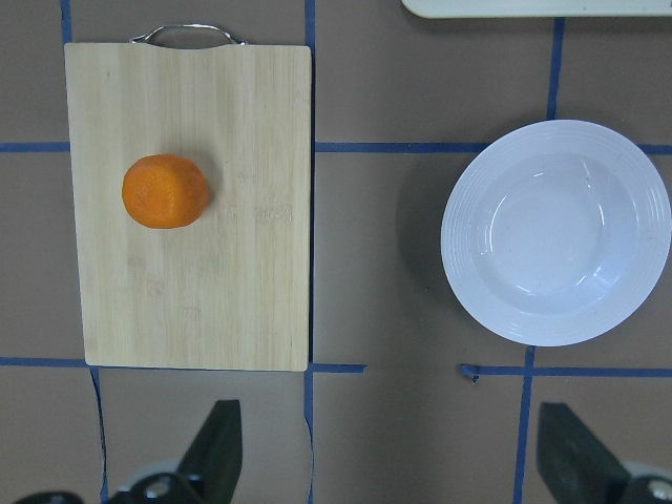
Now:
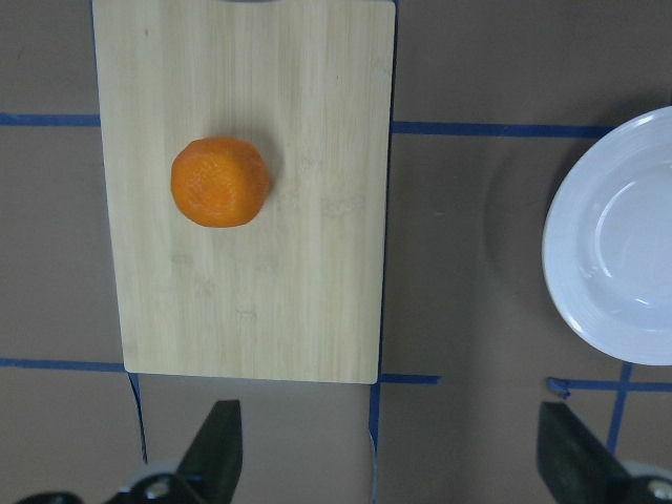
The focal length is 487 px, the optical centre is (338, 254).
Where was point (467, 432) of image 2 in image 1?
[394, 417]
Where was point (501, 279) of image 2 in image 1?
[413, 276]
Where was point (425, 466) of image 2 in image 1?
[358, 452]
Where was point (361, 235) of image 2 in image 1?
[289, 238]
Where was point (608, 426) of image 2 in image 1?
[519, 410]
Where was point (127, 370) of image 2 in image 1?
[88, 364]
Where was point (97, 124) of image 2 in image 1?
[67, 150]
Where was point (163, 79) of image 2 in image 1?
[121, 110]
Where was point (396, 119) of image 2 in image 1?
[317, 140]
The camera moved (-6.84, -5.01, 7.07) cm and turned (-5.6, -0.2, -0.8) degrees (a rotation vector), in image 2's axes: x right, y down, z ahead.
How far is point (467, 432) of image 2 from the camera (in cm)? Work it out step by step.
In image 1: (394, 417)
Lens distortion: small
Without the rotation = (394, 417) rotated by (5.6, 0.2, 0.8) degrees = (392, 366)
Parallax in x = 392 - 467 = -75 px
Pixels from centre = 392 - 338 = 54 px
Depth = (focal length * move right - pixels from centre * move ahead) / parallax = (487 * (-6.84) - 54 * 7.07) / (-75) = (-3331.08 - 381.78) / (-75) = -3712.86 / (-75) = 49.5 cm
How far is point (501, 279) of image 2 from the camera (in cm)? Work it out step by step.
In image 1: (413, 276)
Lens distortion: small
Without the rotation = (413, 276) rotated by (5.6, 0.2, 0.8) degrees = (415, 229)
Parallax in x = 415 - 501 = -86 px
Pixels from centre = 415 - 338 = 77 px
Depth = (focal length * move right - pixels from centre * move ahead) / parallax = (487 * (-6.84) - 77 * 7.07) / (-86) = (-3331.08 - 544.39) / (-86) = -3875.47 / (-86) = 45.1 cm
